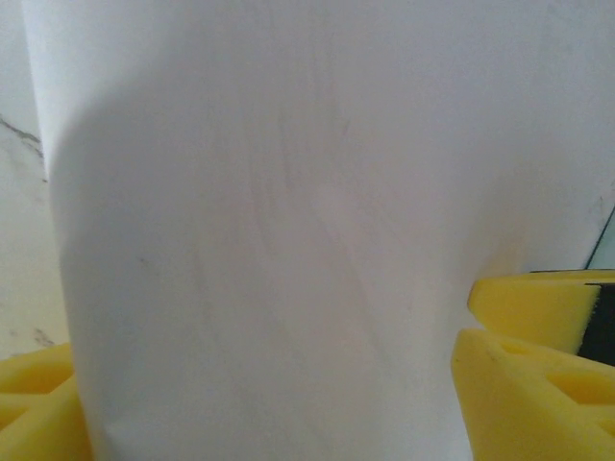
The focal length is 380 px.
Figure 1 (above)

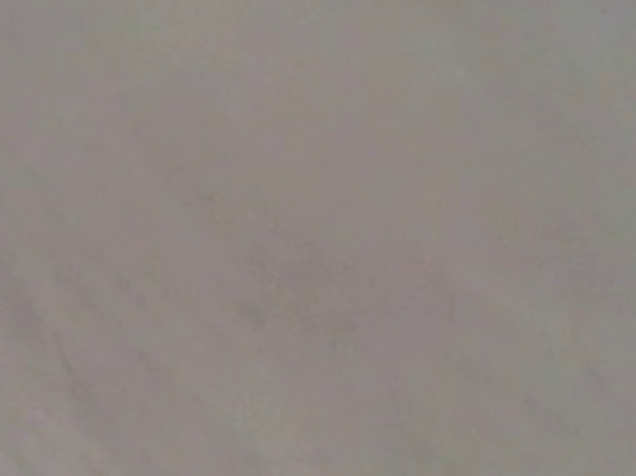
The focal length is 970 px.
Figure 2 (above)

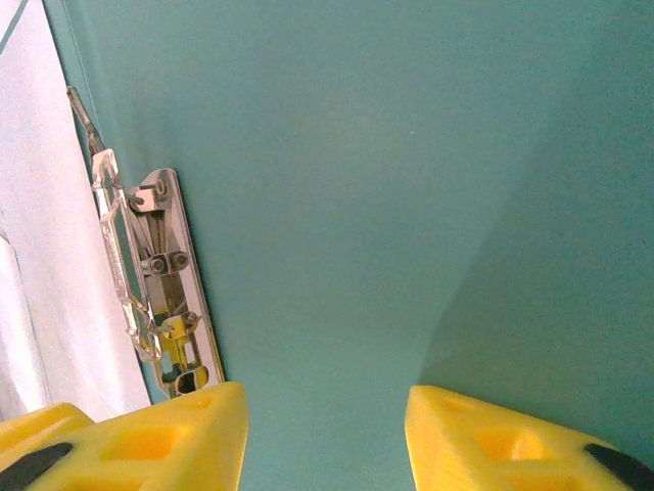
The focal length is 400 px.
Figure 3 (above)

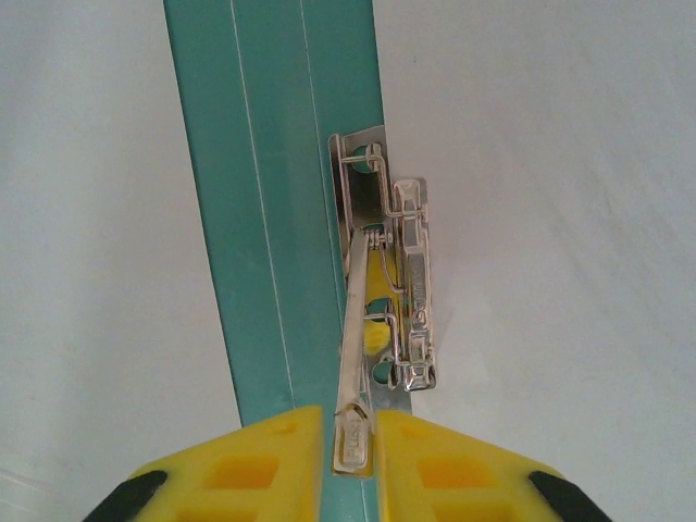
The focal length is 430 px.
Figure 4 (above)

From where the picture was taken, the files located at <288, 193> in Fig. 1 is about 11.2cm away.
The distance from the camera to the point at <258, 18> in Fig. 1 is 9.9cm.
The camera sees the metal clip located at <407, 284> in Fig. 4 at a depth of 13.4cm.
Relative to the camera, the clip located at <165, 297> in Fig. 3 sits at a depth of 14.2cm.
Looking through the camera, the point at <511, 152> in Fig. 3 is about 6.9cm away.
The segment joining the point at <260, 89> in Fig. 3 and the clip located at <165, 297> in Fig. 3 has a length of 8.0cm.
